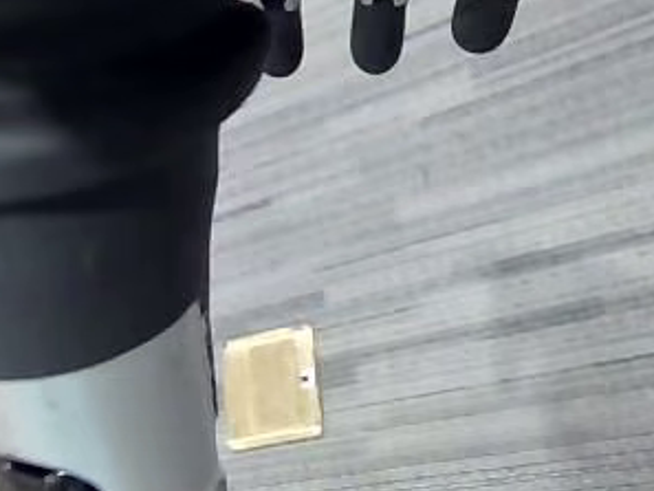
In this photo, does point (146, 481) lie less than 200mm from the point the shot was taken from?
Yep.

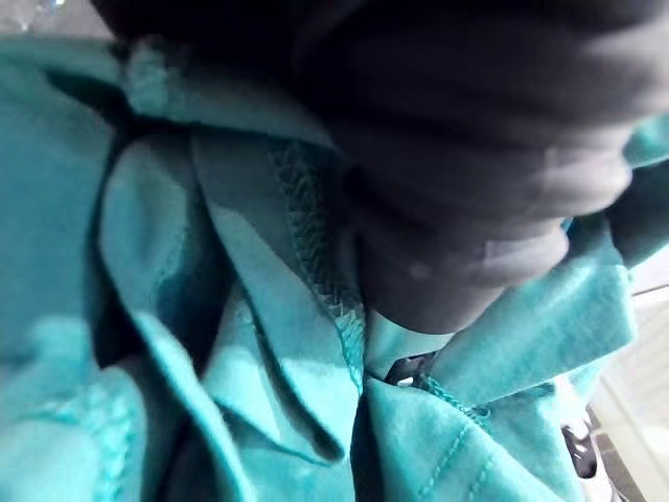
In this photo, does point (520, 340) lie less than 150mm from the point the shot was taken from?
Yep.

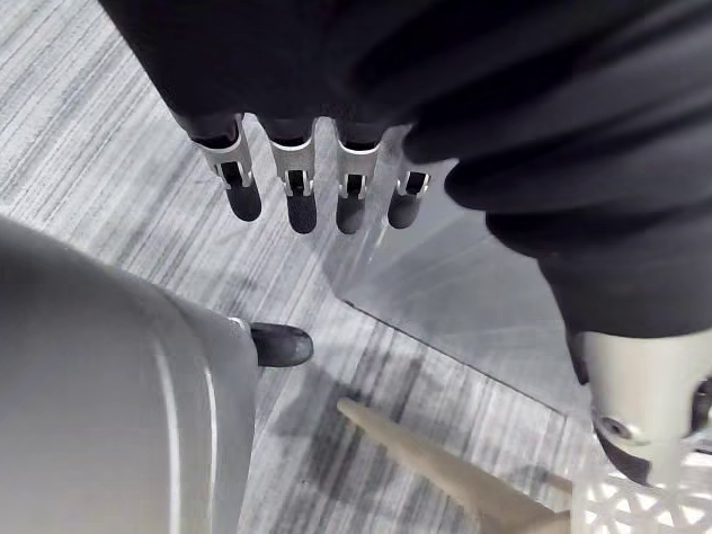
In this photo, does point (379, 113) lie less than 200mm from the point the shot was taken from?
Yep.

